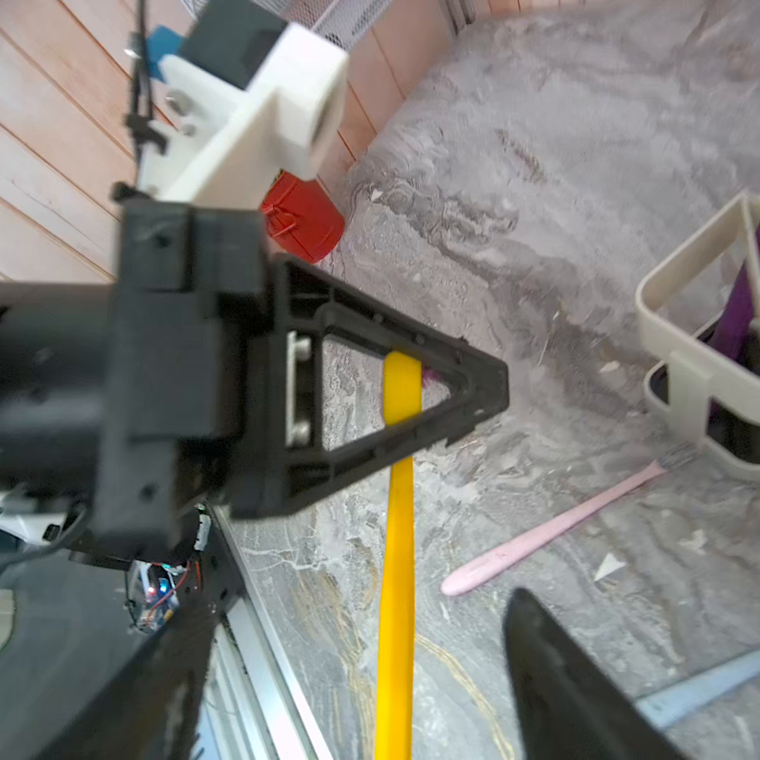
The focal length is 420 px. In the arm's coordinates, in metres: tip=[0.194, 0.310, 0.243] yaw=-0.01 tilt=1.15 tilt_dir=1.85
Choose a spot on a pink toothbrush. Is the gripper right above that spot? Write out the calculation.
Pink toothbrush: at (514, 550)
Spot straight below the gripper: (566, 665)
Error right in the image ~ -0.017 m
Error up in the image ~ 0.063 m
Image right, in the arm's axes = (cos(yaw), sin(yaw)) = (cos(-0.01), sin(-0.01)) = (1.000, -0.010)
Image up, in the arm's axes = (-sin(yaw), cos(yaw)) = (0.010, 1.000)
Move = error right * image right + error up * image up = -0.017 * (1.000, -0.010) + 0.063 * (0.010, 1.000) = (-0.016, 0.063) m
Target = tip + move = (0.194, 0.310) + (-0.016, 0.063) = (0.178, 0.373) m
Distance to move = sqrt((-0.016)**2 + 0.063**2) = 0.065 m
Lined up (within 0.02 m)? 0.065 >= 0.02, so no
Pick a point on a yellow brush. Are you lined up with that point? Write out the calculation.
Yellow brush: at (405, 373)
Spot straight below the gripper: (566, 665)
Error right in the image ~ 0.009 m (measured parallel to the ground, though from here the point appears left of the landing spot)
Error up in the image ~ 0.064 m
Image right, in the arm's axes = (cos(yaw), sin(yaw)) = (cos(-0.01), sin(-0.01)) = (1.000, -0.010)
Image up, in the arm's axes = (-sin(yaw), cos(yaw)) = (0.010, 1.000)
Move = error right * image right + error up * image up = 0.009 * (1.000, -0.010) + 0.064 * (0.010, 1.000) = (0.010, 0.064) m
Target = tip + move = (0.194, 0.310) + (0.010, 0.064) = (0.204, 0.374) m
Distance to move = sqrt(0.010**2 + 0.064**2) = 0.065 m
Lined up (within 0.02 m)? 0.065 >= 0.02, so no
